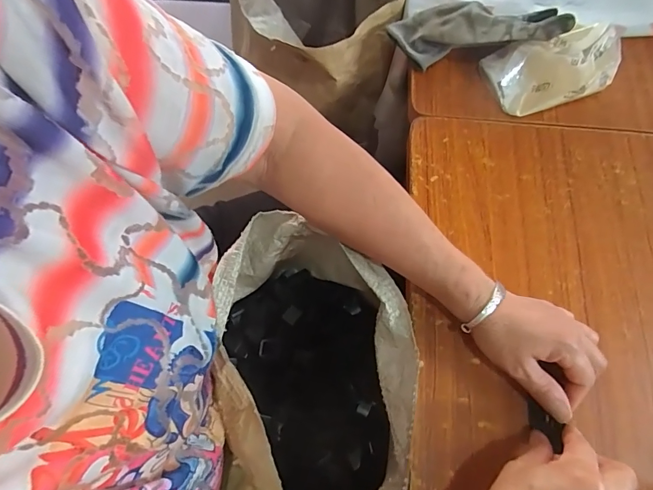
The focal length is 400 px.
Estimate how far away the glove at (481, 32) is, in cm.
47.2
